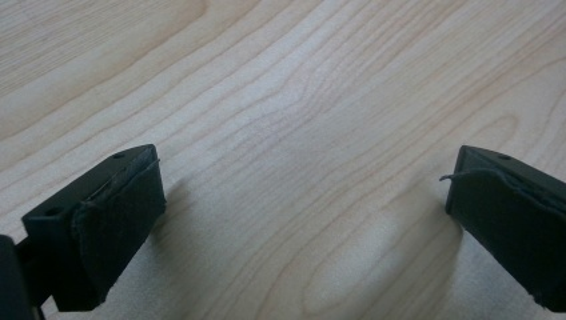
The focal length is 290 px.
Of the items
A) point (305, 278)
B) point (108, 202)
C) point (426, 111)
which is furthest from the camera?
point (426, 111)

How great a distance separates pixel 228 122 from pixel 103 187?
5.3cm

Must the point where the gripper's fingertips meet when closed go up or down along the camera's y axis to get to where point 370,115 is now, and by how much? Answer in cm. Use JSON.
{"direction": "up", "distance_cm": 1.9}

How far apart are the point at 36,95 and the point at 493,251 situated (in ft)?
0.53

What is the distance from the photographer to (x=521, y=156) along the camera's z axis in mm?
103

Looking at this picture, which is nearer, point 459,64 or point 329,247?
point 329,247

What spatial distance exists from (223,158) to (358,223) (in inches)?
2.00

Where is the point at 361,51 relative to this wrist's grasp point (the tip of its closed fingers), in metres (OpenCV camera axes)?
(0.023, -0.048, 0.010)

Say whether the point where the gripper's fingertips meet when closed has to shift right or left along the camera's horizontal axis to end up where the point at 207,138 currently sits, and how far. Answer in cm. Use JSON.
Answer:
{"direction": "left", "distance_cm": 3.7}

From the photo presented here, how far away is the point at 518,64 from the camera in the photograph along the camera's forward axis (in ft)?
0.39

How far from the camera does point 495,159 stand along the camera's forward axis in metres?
0.07

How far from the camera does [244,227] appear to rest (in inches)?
3.66

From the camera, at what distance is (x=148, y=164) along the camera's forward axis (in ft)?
0.27

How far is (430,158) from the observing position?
10.3 cm

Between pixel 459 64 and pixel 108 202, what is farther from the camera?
pixel 459 64

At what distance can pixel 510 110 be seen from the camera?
111 millimetres

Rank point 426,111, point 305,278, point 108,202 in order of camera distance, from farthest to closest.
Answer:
point 426,111, point 305,278, point 108,202

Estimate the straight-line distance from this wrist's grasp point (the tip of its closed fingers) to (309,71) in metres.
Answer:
0.04

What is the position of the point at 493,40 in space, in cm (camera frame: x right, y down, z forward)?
(9.1, -5.2, 12.4)

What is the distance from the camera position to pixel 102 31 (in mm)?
126

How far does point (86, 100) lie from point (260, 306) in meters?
0.10

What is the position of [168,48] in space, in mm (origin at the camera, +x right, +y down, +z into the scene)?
(-48, -47, 122)

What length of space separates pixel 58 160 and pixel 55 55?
0.05 meters

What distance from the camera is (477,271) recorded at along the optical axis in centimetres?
8.8

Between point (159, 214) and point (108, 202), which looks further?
point (159, 214)

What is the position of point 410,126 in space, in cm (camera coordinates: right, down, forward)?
(4.7, -1.3, 10.8)
